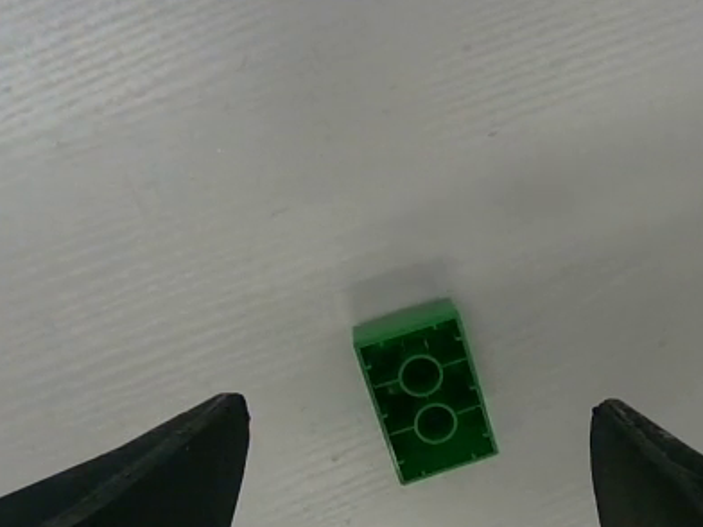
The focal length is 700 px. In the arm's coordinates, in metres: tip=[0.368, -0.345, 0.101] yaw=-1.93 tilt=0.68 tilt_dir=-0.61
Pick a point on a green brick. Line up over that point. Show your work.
Green brick: pixel (413, 352)
Where the gripper would land: (382, 346)
Offset right in the image ≈ 0.009 m
Offset up in the image ≈ -0.002 m
Image right, in the arm's axes = (cos(yaw), sin(yaw)) = (cos(-1.93), sin(-1.93)) = (-0.352, -0.936)
Image up, in the arm's axes = (-sin(yaw), cos(yaw)) = (0.936, -0.352)
Move = offset right · image right + offset up · image up = 0.009 · (-0.352, -0.936) + (-0.002) · (0.936, -0.352) = (-0.005, -0.008) m
Goal = tip + move = (0.368, -0.345) + (-0.005, -0.008) = (0.363, -0.353) m
Distance to move = √((-0.005)² + (-0.008)²) = 0.009 m
Lined up already (within 0.02 m)? 0.009 < 0.02, so yes
